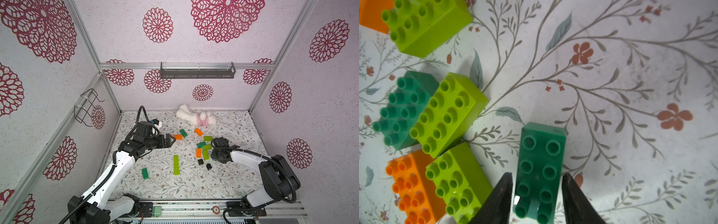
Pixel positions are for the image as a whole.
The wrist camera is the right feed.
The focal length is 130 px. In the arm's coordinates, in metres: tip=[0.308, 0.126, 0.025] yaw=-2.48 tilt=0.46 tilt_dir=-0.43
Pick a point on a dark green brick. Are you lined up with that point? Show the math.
Dark green brick: pixel (541, 168)
Where the gripper would land: (537, 181)
Error right in the image ≈ 0.004 m
Error up in the image ≈ 0.013 m
Image right, in the arm's axes = (cos(yaw), sin(yaw)) = (cos(-2.48), sin(-2.48)) = (-0.789, -0.614)
Image up, in the arm's axes = (-sin(yaw), cos(yaw)) = (0.614, -0.789)
Move = error right · image right + error up · image up = 0.004 · (-0.789, -0.614) + 0.013 · (0.614, -0.789) = (0.005, -0.013) m
Target = tip + move = (0.308, 0.126) + (0.005, -0.013) = (0.313, 0.113) m
Length of the move = √(0.005² + (-0.013)²) = 0.014 m
Lined up (within 0.02 m)? 0.014 < 0.02, so yes
